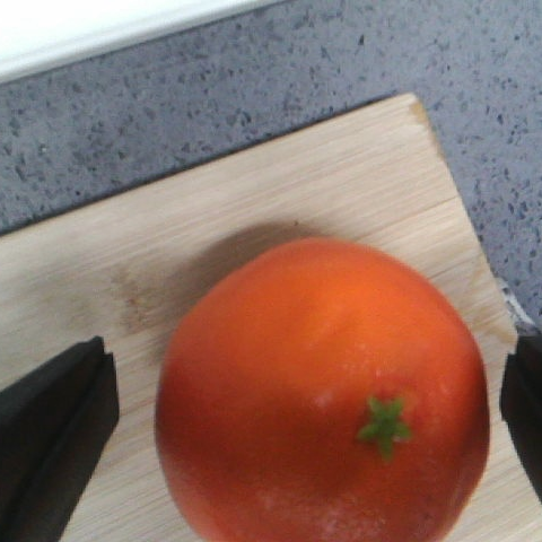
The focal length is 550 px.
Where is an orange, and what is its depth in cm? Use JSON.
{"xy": [323, 401], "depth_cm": 9.7}
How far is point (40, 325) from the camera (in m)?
0.138
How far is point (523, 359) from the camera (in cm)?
9.4
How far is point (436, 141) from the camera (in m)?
0.164
